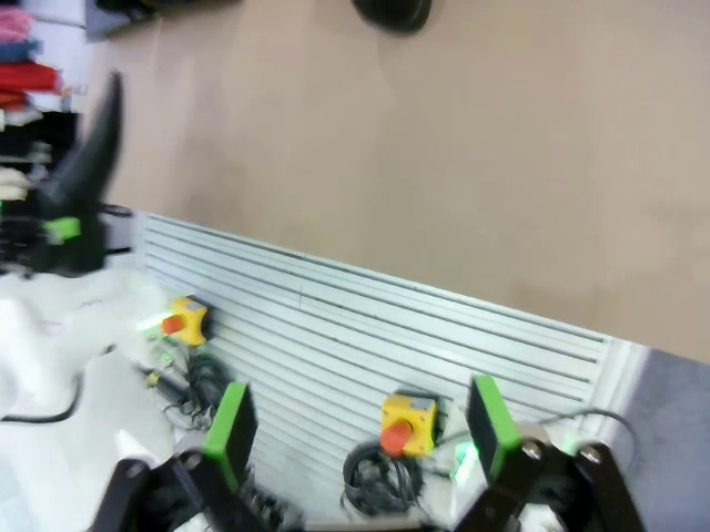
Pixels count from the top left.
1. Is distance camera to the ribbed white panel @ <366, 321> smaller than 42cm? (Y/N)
N
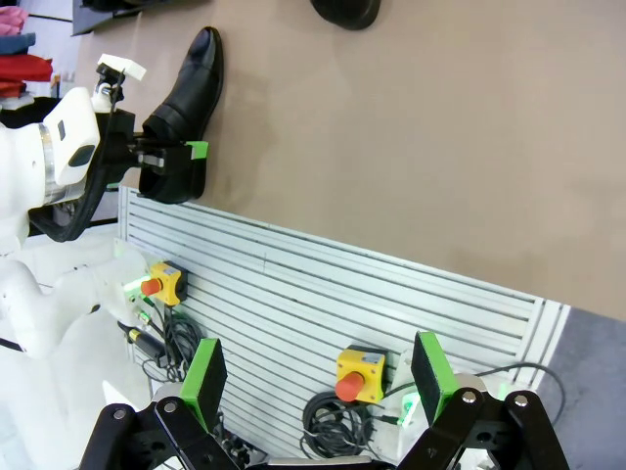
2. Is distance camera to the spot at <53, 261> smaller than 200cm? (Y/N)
Y
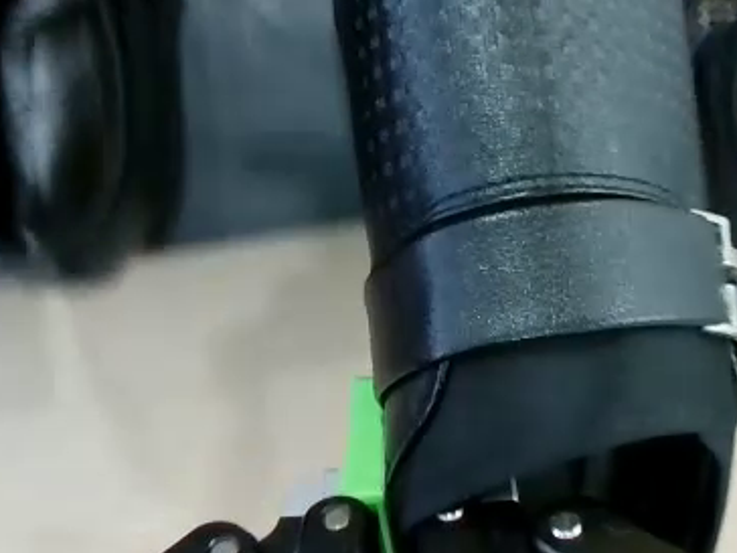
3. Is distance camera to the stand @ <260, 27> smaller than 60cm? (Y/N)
Y
